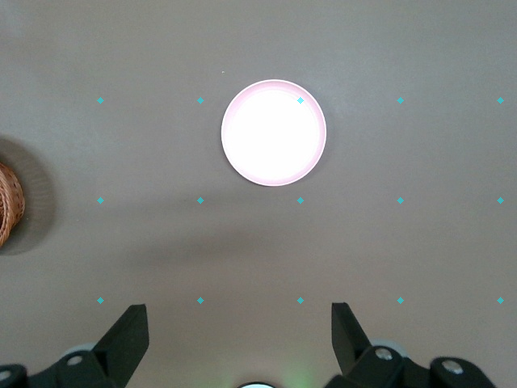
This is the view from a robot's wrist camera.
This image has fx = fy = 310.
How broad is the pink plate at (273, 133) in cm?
19.8 cm
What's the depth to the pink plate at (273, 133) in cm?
59.9 cm
